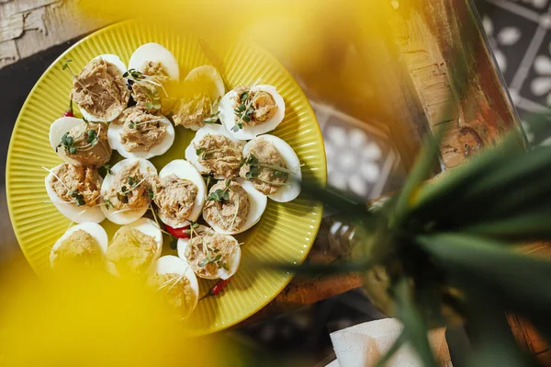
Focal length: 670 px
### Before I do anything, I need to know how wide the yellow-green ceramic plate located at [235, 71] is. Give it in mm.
I'd say 265 mm.

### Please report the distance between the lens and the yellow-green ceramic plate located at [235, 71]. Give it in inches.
Roughly 22.3 in.

